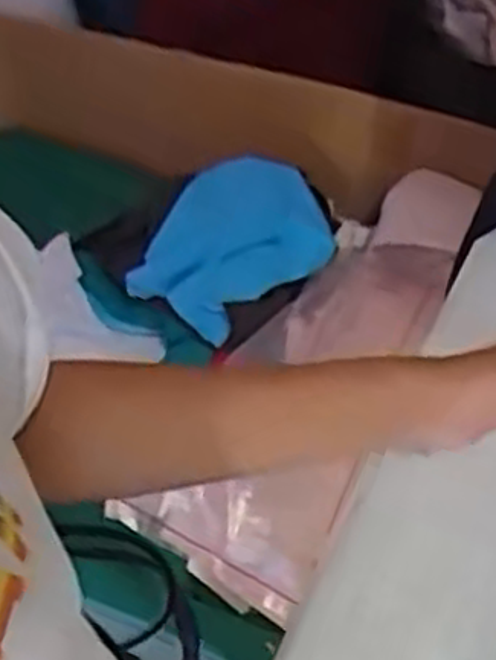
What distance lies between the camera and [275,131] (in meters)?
1.104

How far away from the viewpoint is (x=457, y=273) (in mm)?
630

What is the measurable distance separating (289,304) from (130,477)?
50.5cm

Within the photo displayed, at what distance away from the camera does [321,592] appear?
48.5 centimetres

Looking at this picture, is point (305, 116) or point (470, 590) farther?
point (305, 116)

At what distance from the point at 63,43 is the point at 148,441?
0.808m

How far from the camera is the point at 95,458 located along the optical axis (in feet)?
1.420

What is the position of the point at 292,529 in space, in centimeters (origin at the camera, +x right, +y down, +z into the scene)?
(3.6, 16.3, 82.9)

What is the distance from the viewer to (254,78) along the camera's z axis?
3.586 ft

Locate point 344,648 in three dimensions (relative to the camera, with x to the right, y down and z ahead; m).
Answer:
(0.044, 0.149, 0.467)

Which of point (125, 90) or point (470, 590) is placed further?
point (125, 90)

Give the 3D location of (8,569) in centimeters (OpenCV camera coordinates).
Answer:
(-6.0, 6.0, 25.8)

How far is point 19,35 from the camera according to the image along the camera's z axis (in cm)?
115.0

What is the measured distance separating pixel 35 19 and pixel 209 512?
22.96 inches

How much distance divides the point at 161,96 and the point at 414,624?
0.783 meters

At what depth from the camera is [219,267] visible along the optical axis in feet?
3.108

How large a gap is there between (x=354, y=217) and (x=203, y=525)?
38.8 centimetres

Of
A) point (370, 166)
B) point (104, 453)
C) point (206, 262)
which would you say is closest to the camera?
point (104, 453)

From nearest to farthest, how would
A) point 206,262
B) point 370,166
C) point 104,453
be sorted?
point 104,453
point 206,262
point 370,166

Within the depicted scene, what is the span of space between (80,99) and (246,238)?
31.1 cm

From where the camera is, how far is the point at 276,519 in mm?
833

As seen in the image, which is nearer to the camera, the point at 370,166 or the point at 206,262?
the point at 206,262

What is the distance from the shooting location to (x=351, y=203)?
108.8cm
